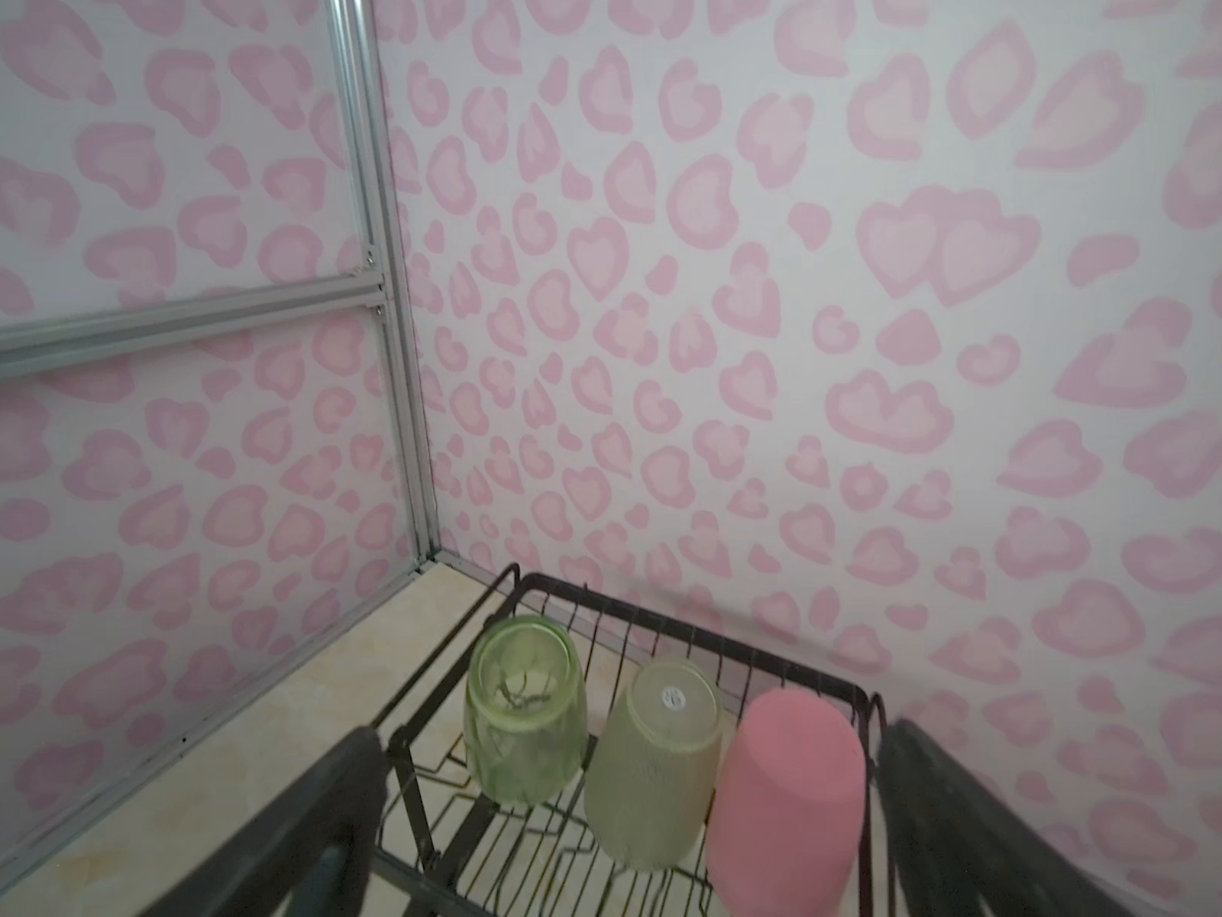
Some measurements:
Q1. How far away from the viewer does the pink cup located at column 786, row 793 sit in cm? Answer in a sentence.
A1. Along the camera's viewing axis, the pink cup located at column 786, row 793 is 23.7 cm out.

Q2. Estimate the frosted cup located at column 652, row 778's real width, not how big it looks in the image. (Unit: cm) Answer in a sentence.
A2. The true width of the frosted cup located at column 652, row 778 is 6.6 cm.

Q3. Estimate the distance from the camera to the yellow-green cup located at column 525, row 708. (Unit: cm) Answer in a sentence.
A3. The depth of the yellow-green cup located at column 525, row 708 is 28.3 cm.

